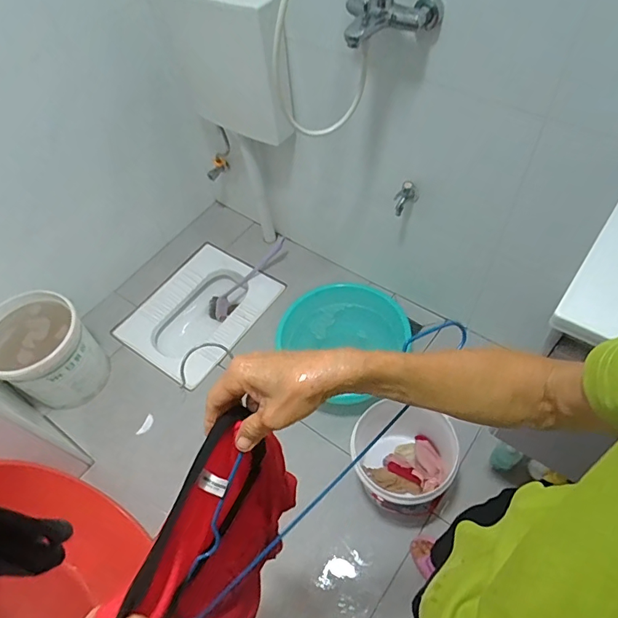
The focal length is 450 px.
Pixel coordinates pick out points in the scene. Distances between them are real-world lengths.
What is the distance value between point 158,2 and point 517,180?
3.714 ft

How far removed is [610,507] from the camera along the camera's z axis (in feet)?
0.83

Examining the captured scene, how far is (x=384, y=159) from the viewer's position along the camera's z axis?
4.329 ft

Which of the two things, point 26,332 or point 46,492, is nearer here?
point 46,492

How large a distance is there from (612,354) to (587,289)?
0.66 meters

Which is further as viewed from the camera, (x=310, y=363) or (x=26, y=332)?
(x=26, y=332)

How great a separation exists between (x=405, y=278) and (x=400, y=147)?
0.52m

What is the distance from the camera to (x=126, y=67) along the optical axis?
1638mm

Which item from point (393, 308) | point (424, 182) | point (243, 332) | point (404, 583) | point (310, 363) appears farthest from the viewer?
point (243, 332)

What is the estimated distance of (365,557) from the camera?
1200 mm

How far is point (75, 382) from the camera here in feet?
4.79

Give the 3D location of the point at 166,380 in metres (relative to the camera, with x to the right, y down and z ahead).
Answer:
(-0.503, 0.257, 1.593)

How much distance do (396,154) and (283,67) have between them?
1.270 feet

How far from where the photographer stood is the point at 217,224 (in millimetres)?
2040

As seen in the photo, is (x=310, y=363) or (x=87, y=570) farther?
(x=87, y=570)

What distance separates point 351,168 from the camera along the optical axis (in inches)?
53.51

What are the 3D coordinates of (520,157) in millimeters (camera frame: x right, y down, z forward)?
(537, -384, 1155)

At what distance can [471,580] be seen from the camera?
1.299 feet

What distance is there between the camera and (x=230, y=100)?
1424 millimetres

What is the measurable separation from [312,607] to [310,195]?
122.9cm

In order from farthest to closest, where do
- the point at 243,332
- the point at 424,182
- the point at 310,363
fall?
the point at 243,332 → the point at 424,182 → the point at 310,363

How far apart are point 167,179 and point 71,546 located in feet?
4.60

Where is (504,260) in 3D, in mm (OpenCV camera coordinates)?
(669, -164, 1534)
